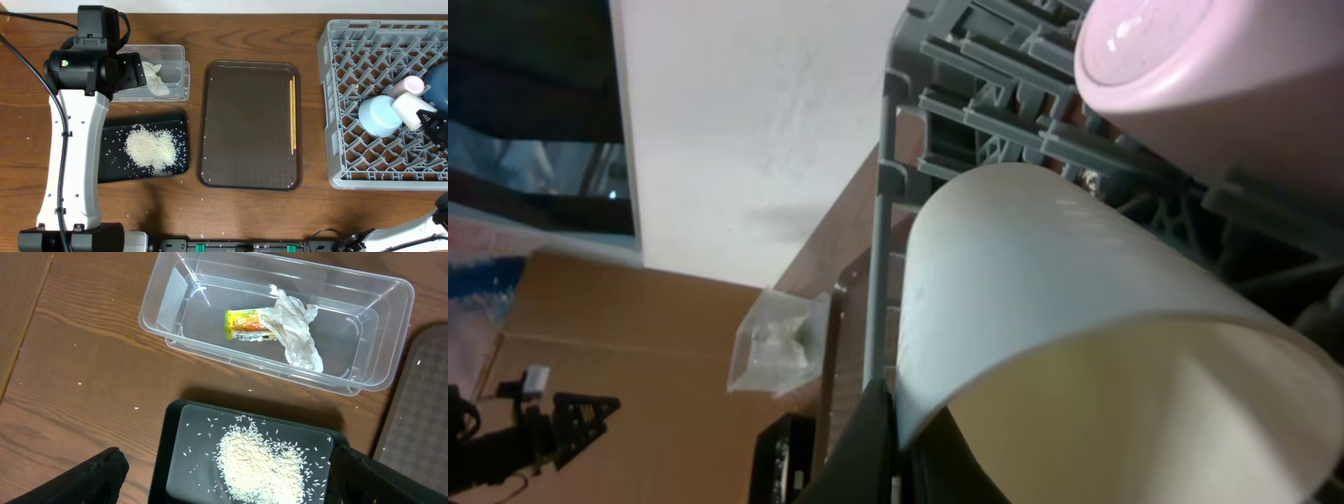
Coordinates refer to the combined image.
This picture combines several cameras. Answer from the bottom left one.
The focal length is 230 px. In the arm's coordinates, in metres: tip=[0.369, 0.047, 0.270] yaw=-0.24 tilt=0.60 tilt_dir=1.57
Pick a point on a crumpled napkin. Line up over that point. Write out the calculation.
Crumpled napkin: pixel (298, 335)
Spot straight below the gripper: (251, 419)
Offset right in the image ≈ 0.067 m
Offset up in the image ≈ 0.121 m
Image right, in the arm's axes = (cos(yaw), sin(yaw)) = (cos(-0.24), sin(-0.24)) = (0.971, -0.238)
Image up, in the arm's axes = (-sin(yaw), cos(yaw)) = (0.238, 0.971)
Move = offset right × image right + offset up × image up = 0.067 × (0.971, -0.238) + 0.121 × (0.238, 0.971) = (0.094, 0.102) m
Goal = tip + move = (0.369, 0.047) + (0.094, 0.102) = (0.463, 0.149) m
Length of the move = √(0.094² + 0.102²) = 0.139 m
Lined up already (within 0.02 m)? 0.139 ≥ 0.02, so no
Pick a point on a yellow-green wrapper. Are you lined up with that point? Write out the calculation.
Yellow-green wrapper: pixel (249, 326)
Spot straight below the gripper: (251, 419)
Offset right in the image ≈ -0.002 m
Offset up in the image ≈ 0.147 m
Image right, in the arm's axes = (cos(yaw), sin(yaw)) = (cos(-0.24), sin(-0.24)) = (0.971, -0.238)
Image up, in the arm's axes = (-sin(yaw), cos(yaw)) = (0.238, 0.971)
Move = offset right × image right + offset up × image up = -0.002 × (0.971, -0.238) + 0.147 × (0.238, 0.971) = (0.033, 0.143) m
Goal = tip + move = (0.369, 0.047) + (0.033, 0.143) = (0.402, 0.190) m
Length of the move = √(0.033² + 0.143²) = 0.147 m
Lined up (within 0.02 m)? 0.147 ≥ 0.02, so no
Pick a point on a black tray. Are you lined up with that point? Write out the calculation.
Black tray: pixel (175, 455)
Spot straight below the gripper: (251, 419)
Offset right in the image ≈ -0.129 m
Offset up in the image ≈ -0.062 m
Image right, in the arm's axes = (cos(yaw), sin(yaw)) = (cos(-0.24), sin(-0.24)) = (0.971, -0.238)
Image up, in the arm's axes = (-sin(yaw), cos(yaw)) = (0.238, 0.971)
Move = offset right × image right + offset up × image up = -0.129 × (0.971, -0.238) + (-0.062) × (0.238, 0.971) = (-0.140, -0.029) m
Goal = tip + move = (0.369, 0.047) + (-0.140, -0.029) = (0.229, 0.018) m
Length of the move = √((-0.140)² + (-0.029)²) = 0.143 m
Lined up (within 0.02 m)? 0.143 ≥ 0.02, so no
